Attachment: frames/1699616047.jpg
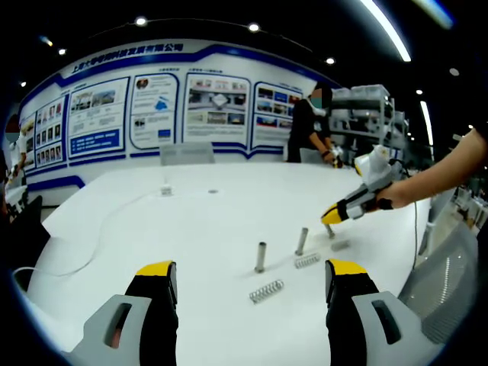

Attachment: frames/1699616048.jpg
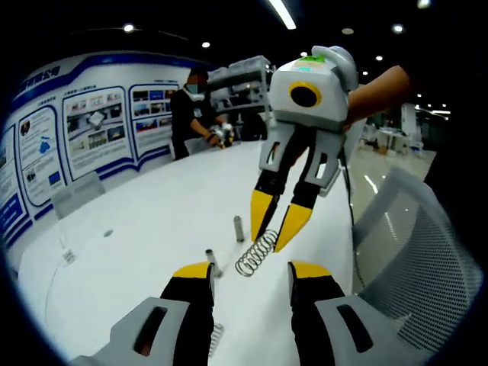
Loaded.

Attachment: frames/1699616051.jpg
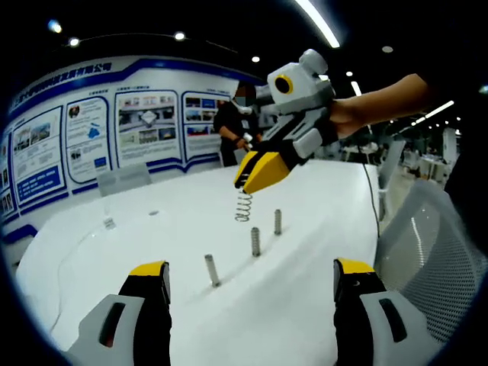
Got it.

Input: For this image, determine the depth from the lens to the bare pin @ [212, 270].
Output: It's about 0.203 metres away.
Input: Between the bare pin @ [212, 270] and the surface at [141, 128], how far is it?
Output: 2.216 metres
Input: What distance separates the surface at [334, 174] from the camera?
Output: Somewhere near 0.907 metres.
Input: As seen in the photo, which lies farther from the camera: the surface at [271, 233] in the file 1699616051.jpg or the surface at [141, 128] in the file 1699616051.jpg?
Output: The surface at [141, 128] in the file 1699616051.jpg, it's more distant.
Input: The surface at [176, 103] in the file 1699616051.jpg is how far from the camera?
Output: About 1.983 metres.
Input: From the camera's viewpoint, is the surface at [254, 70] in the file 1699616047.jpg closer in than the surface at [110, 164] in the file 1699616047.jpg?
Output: nope
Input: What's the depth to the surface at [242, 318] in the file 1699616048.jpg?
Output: I'd estimate 0.162 metres.
